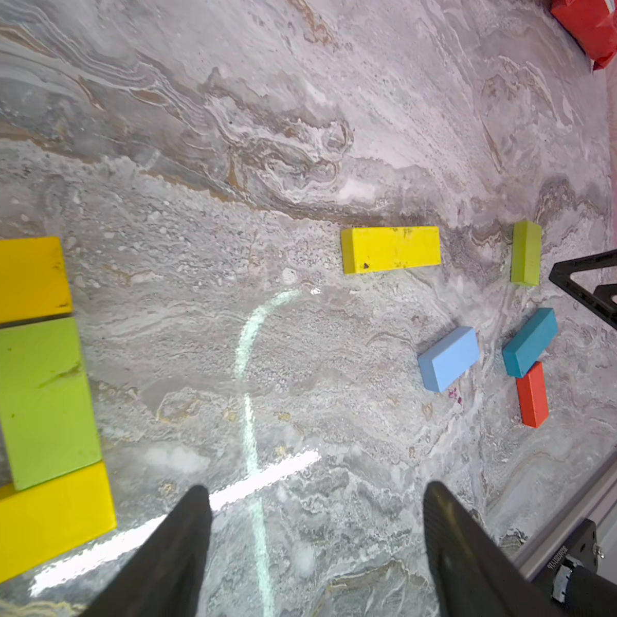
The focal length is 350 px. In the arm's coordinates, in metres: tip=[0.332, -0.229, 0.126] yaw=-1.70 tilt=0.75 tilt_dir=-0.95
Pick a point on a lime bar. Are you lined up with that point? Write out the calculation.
Lime bar: at (41, 401)
Spot straight below the gripper: (201, 405)
Offset right in the image: about -0.068 m
Offset up in the image: about 0.014 m
Image right, in the arm's axes = (cos(yaw), sin(yaw)) = (cos(-1.70), sin(-1.70)) = (-0.129, -0.992)
Image up, in the arm's axes = (-sin(yaw), cos(yaw)) = (0.992, -0.129)
Move = offset right * image right + offset up * image up = -0.068 * (-0.129, -0.992) + 0.014 * (0.992, -0.129) = (0.023, 0.066) m
New position = tip + move = (0.332, -0.229) + (0.023, 0.066) = (0.355, -0.163) m
Length of the move = sqrt(0.023^2 + 0.066^2) = 0.070 m
Lined up (within 0.02 m)? 0.070 >= 0.02, so no
